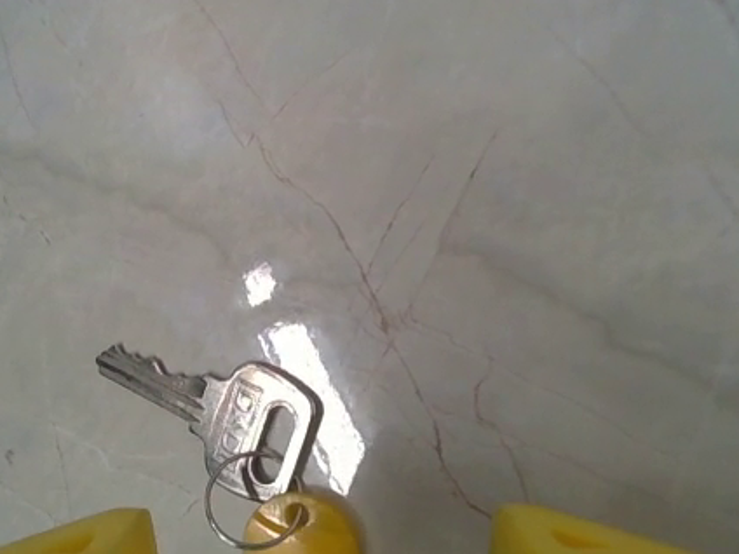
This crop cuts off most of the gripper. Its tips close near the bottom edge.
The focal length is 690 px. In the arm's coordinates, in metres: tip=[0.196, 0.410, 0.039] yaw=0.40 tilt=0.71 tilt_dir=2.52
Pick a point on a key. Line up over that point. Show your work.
Key: pixel (225, 412)
Going straight down, the gripper lands at: (385, 506)
Error right in the image ≈ -0.032 m
Error up in the image ≈ 0.016 m
Image right, in the arm's axes = (cos(yaw), sin(yaw)) = (cos(0.40), sin(0.40)) = (0.921, 0.389)
Image up, in the arm's axes = (-sin(yaw), cos(yaw)) = (-0.389, 0.921)
Move = error right * image right + error up * image up = -0.032 * (0.921, 0.389) + 0.016 * (-0.389, 0.921) = (-0.036, 0.002) m
New position = tip + move = (0.196, 0.410) + (-0.036, 0.002) = (0.160, 0.412) m
Length of the move = sqrt((-0.036)^2 + 0.002^2) = 0.036 m
Lined up before the move (within 0.02 m)? 0.036 >= 0.02, so no
